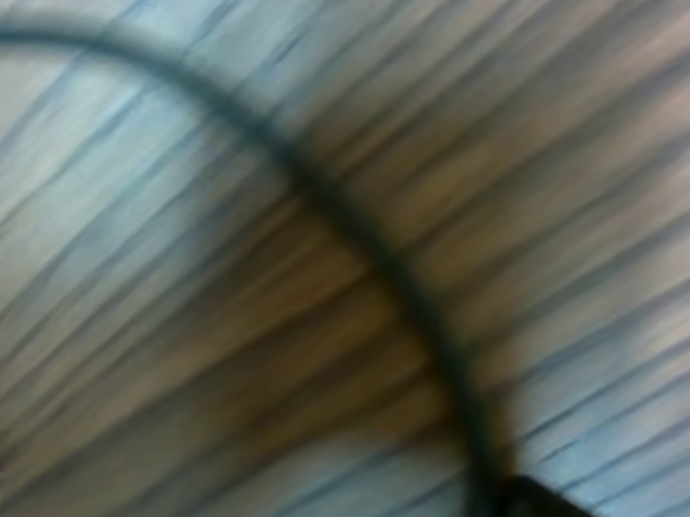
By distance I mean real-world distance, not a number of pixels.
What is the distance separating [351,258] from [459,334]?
0.019 meters

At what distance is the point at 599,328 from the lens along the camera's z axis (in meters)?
0.093

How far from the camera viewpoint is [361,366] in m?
0.092

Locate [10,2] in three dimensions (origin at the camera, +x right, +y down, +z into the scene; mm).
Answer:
(-46, -36, 80)

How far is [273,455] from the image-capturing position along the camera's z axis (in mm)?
94

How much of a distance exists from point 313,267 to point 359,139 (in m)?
0.019

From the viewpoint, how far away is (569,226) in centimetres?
9.0

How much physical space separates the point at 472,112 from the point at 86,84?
0.175ft

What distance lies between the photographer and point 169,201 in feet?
0.283

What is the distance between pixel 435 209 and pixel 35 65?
0.060m

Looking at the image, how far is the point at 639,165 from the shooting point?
0.292 feet

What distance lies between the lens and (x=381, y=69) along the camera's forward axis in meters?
0.085

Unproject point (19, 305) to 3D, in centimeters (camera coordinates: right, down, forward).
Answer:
(-5.0, 0.7, 8.8)

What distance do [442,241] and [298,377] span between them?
2.9 centimetres

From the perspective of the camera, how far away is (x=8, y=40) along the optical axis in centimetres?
8.1

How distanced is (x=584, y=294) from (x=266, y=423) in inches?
1.95

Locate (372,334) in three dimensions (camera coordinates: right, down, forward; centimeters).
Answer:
(0.4, 1.1, 9.1)

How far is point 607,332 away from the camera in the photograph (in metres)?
0.093
